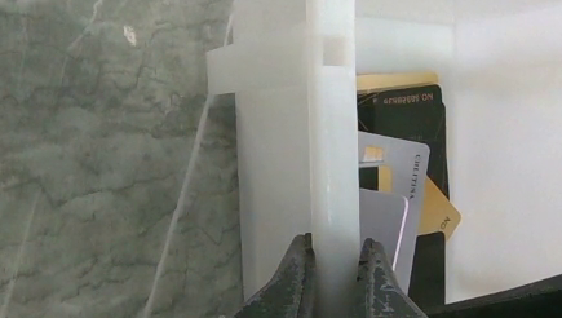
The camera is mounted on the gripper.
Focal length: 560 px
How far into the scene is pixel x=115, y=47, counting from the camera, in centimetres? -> About 18.1 centimetres.
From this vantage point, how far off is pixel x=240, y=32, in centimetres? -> About 19.3 centimetres.
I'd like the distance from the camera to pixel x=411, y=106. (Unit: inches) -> About 8.8 inches.
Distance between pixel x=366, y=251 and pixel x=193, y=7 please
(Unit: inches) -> About 4.6 inches.
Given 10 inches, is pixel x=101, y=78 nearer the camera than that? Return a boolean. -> True
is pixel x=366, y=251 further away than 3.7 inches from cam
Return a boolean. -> True
